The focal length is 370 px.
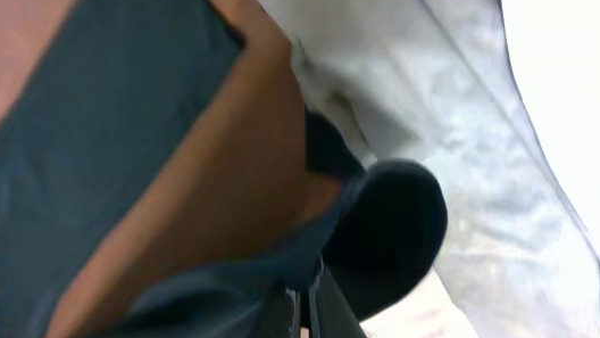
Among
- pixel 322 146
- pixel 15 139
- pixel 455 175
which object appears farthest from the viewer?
pixel 15 139

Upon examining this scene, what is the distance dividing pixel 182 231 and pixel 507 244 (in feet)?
0.727

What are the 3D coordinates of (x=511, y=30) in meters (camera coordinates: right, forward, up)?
(0.098, 0.168, 0.064)

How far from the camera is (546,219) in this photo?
0.190m

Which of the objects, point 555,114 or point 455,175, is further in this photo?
point 455,175

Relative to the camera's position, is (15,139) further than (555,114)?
Yes

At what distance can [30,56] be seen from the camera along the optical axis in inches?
11.71

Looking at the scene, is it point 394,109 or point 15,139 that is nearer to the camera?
point 394,109

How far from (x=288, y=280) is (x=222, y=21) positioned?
21.1 centimetres

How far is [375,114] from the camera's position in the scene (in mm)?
203

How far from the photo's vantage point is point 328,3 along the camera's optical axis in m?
0.194

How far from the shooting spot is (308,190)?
0.827 ft

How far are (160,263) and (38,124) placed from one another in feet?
0.516

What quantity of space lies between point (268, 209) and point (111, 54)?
0.166 m

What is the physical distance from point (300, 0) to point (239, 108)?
8.5 cm

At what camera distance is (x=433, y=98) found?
191 mm

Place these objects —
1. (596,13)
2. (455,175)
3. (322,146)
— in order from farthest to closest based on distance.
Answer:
(322,146) → (455,175) → (596,13)

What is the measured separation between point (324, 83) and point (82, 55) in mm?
199

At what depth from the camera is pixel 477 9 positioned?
0.565 feet

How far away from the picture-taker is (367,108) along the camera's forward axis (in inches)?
8.04

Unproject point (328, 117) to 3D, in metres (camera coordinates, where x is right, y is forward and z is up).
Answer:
(0.018, 0.224, 0.031)

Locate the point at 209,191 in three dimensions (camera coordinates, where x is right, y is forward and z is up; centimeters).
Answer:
(-6.6, 27.2, -1.7)

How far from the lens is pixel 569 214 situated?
0.605ft
